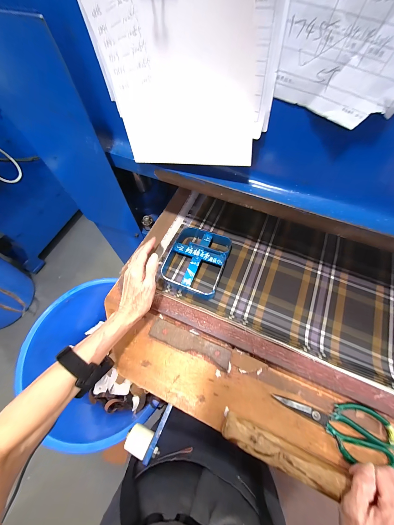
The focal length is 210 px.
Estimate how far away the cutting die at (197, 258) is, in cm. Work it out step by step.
Edges: (205, 230), (182, 291)
True span ≈ 13.4 cm
Apparent span = √((205 - 182)² + (291 - 230)²) = 65 px
Distance from the camera = focal length × true span / apparent span = 210 × 13.4 / 65 = 43.3 cm
